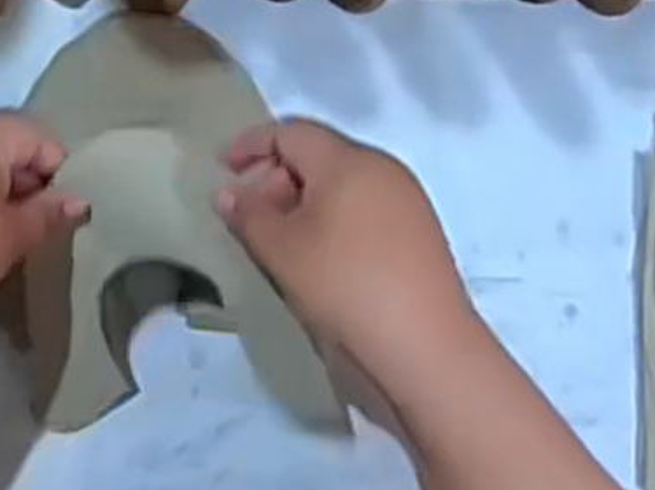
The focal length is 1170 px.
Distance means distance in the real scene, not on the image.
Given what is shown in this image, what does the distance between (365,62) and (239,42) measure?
0.071 m

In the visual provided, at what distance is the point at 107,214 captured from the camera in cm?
53.9

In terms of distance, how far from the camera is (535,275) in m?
0.655

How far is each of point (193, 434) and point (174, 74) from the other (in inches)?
7.55

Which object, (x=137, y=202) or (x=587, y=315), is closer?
(x=137, y=202)

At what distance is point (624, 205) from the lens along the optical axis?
66.1 centimetres

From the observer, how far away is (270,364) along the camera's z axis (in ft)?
1.881

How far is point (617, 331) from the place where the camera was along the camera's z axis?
0.655 meters

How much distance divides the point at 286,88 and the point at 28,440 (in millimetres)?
237

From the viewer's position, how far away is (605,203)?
661 millimetres

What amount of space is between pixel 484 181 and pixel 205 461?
21.8cm

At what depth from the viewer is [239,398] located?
2.046 ft

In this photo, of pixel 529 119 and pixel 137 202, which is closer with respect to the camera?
pixel 137 202

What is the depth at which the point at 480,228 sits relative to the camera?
0.655 m

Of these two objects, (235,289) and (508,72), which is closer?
(235,289)

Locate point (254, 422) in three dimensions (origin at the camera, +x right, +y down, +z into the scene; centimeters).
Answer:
(-3.9, 9.6, 62.3)

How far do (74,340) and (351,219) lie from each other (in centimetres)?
17.0

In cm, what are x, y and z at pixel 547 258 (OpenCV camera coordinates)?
(12.1, 0.8, 65.8)

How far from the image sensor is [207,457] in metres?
0.617

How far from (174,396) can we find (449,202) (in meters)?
0.186

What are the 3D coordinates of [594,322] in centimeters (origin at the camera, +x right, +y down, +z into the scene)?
(14.7, 4.3, 65.6)
